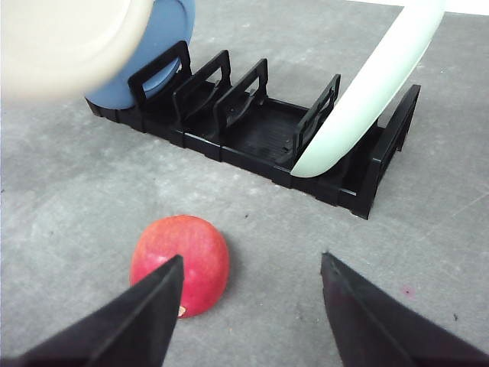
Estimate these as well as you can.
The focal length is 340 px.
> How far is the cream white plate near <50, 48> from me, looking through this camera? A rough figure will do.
The cream white plate near <50, 48> sits about 29 cm away.
